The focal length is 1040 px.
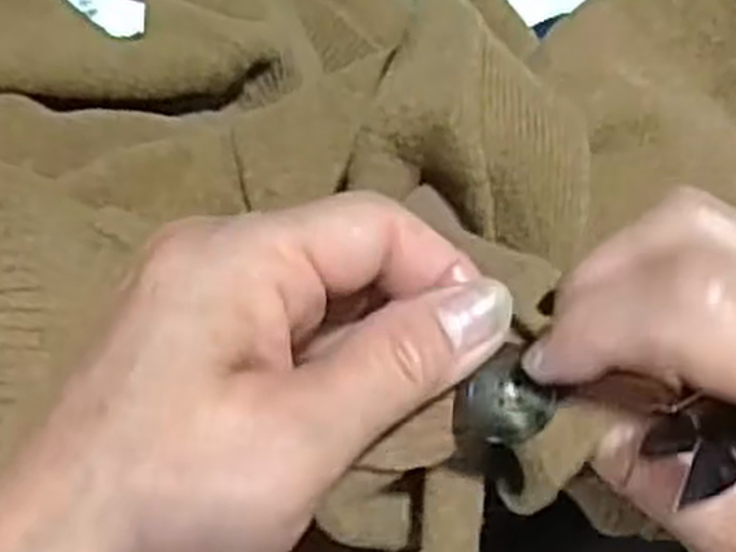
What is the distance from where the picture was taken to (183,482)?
0.632ft

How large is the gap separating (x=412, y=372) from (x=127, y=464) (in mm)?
59

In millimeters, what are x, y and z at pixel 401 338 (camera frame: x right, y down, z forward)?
(7, 13, 217)

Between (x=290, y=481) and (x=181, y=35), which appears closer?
(x=290, y=481)

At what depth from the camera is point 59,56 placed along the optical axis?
48.3 centimetres

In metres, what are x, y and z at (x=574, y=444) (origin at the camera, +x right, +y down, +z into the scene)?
(0.046, 0.037, 0.226)

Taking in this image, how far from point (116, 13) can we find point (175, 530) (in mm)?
380

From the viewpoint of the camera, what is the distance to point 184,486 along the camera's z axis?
193 millimetres

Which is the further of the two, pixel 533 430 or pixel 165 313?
pixel 533 430

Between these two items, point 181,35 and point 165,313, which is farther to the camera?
point 181,35

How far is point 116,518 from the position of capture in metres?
0.191

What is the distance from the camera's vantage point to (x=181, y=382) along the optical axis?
0.653ft

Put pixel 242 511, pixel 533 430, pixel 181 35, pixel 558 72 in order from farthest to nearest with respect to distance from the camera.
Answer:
pixel 181 35
pixel 558 72
pixel 533 430
pixel 242 511

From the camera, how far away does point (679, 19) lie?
0.399m

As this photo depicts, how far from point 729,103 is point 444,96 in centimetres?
12.7

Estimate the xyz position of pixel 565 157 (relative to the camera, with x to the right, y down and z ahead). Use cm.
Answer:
(6.0, -3.6, 31.8)

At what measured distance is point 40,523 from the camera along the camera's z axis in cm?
19.3

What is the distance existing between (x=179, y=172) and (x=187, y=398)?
0.829ft

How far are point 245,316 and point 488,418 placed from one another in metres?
0.061

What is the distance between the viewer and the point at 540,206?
0.316m

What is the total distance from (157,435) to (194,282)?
0.030m

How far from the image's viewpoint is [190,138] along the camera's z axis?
0.472 m

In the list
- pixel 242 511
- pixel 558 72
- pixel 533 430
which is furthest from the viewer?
pixel 558 72
